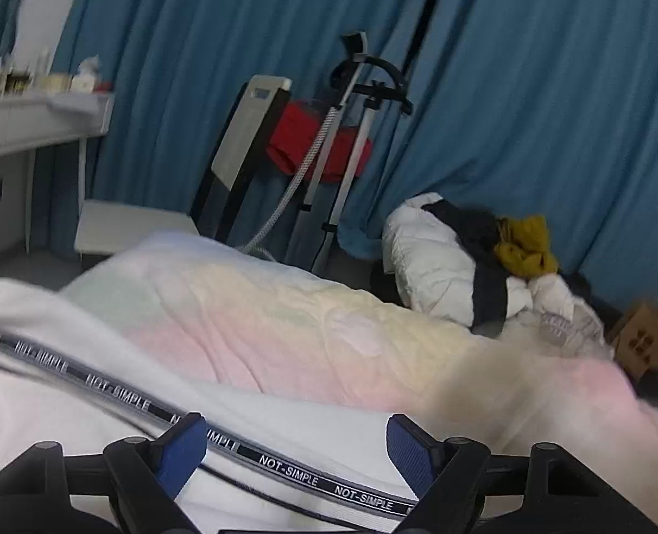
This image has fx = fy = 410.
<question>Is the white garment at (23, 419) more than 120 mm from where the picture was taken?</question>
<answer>Yes.</answer>
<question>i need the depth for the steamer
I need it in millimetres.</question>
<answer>1274 mm.</answer>
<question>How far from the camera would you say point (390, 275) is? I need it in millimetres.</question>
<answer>1279 mm.</answer>
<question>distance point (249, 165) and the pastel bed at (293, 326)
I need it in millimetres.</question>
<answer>772 mm.</answer>
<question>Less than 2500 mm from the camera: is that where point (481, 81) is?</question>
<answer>Yes.</answer>
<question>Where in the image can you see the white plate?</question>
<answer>White plate not visible.</answer>
